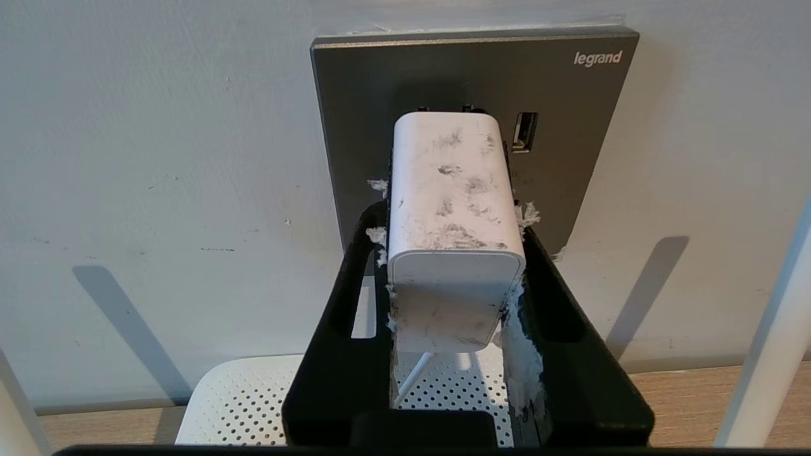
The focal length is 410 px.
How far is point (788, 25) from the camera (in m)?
0.110
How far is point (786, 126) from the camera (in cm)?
13.0
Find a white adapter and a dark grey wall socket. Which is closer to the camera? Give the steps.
White adapter: pixel (454, 235), depth ≈ 8.6 cm
Dark grey wall socket: pixel (542, 76), depth ≈ 10.6 cm
Compare the depths: 8.6 < 10.6
Answer: white adapter
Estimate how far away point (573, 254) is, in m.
0.164
